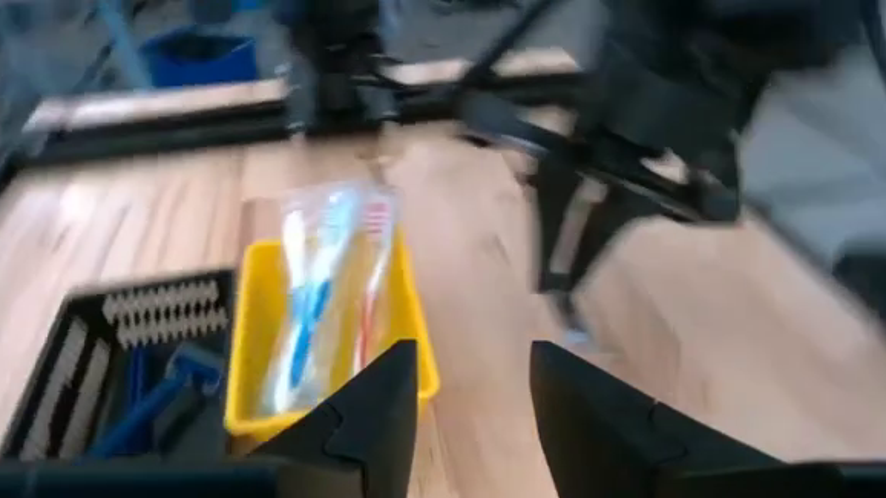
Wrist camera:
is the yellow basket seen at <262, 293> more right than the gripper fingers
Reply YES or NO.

NO

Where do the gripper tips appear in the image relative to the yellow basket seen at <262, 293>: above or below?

below

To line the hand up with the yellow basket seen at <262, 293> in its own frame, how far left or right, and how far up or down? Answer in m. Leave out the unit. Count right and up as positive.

-0.130, -0.072

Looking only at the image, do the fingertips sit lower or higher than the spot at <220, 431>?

higher

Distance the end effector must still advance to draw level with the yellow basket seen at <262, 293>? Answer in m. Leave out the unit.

0.229

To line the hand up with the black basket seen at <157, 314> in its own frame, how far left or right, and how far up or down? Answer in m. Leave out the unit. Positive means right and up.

-0.207, -0.087

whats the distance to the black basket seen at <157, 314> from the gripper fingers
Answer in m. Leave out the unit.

0.318

